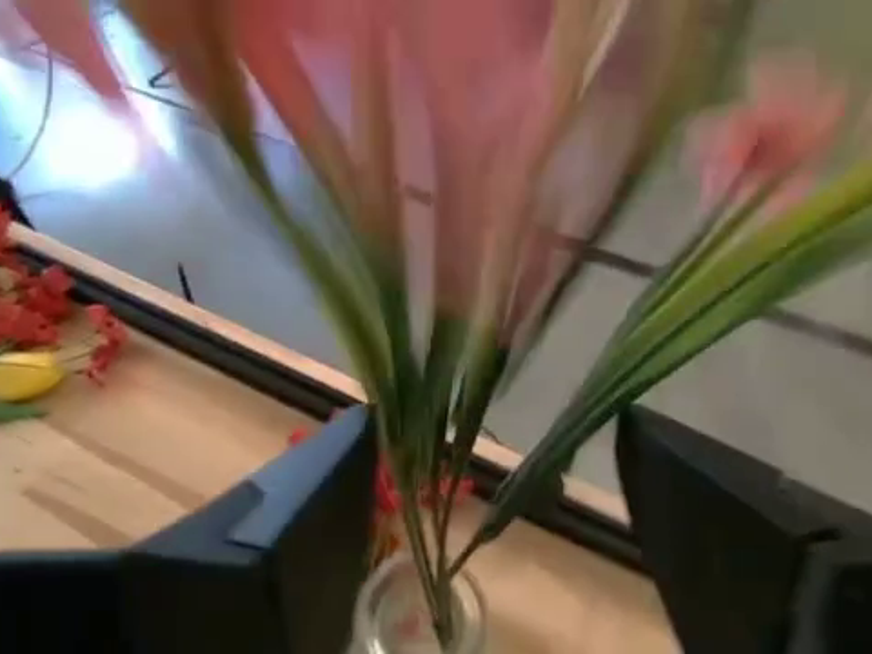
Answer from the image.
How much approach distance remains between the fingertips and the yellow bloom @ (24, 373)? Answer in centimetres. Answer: 27.9
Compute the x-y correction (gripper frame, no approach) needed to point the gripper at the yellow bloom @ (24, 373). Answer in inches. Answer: 12.3 to the left, then 4.7 down
